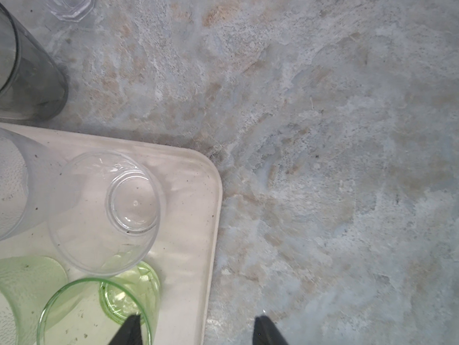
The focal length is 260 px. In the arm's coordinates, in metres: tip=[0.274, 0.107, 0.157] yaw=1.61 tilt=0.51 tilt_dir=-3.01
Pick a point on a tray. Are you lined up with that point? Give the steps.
Tray: pixel (210, 231)
Spot straight below the gripper: (203, 247)
Error right in the picture ≈ 0.006 m
Error up in the picture ≈ 0.014 m
Picture right, in the arm's axes = (cos(yaw), sin(yaw)) = (cos(1.61), sin(1.61)) = (-0.039, 0.999)
Picture up, in the arm's axes = (-sin(yaw), cos(yaw)) = (-0.999, -0.039)
Move = error right * picture right + error up * picture up = 0.006 * (-0.039, 0.999) + 0.014 * (-0.999, -0.039) = (-0.014, 0.005) m
Goal = tip + move = (0.274, 0.107) + (-0.014, 0.005) = (0.260, 0.112) m
Length of the move = sqrt((-0.014)^2 + 0.005^2) = 0.015 m
Lined up (within 0.02 m)? 0.015 < 0.02, so yes
